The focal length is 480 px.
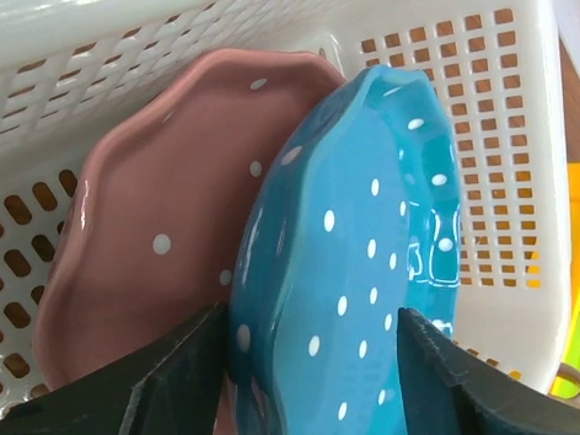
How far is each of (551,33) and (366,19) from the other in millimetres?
88

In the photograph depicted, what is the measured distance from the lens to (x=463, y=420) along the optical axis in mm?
71

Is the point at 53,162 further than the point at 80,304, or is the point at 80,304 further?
the point at 53,162

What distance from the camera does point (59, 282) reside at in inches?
5.46

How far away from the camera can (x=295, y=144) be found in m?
0.14

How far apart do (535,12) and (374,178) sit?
0.11m

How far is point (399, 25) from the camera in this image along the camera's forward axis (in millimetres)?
238

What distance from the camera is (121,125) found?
5.62 inches

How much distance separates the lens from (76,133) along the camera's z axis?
174 millimetres

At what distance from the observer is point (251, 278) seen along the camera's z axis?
129 millimetres

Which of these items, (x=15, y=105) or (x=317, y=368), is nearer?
(x=15, y=105)

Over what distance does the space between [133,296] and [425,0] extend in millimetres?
182

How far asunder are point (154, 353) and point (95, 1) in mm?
68

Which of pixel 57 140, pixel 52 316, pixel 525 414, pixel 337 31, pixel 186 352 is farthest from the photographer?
pixel 337 31

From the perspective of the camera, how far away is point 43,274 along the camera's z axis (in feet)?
0.58

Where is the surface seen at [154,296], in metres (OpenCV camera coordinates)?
(-0.045, 0.027, 0.164)

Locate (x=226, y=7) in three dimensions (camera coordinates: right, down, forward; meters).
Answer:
(-0.015, -0.051, 0.122)
